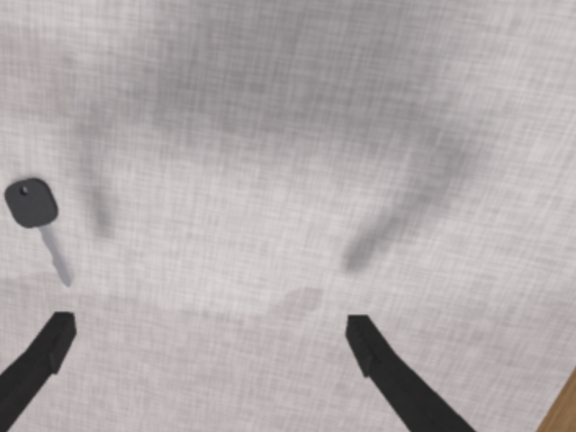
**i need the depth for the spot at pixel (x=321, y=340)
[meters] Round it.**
0.20

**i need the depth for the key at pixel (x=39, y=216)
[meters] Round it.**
0.16

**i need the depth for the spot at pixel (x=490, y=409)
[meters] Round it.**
0.21

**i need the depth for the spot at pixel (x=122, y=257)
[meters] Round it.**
0.18

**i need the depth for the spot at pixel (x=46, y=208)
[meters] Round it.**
0.16

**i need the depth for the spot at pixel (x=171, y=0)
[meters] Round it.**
0.14

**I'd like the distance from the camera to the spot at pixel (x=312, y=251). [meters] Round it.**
0.18

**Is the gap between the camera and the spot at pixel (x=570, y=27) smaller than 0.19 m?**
yes

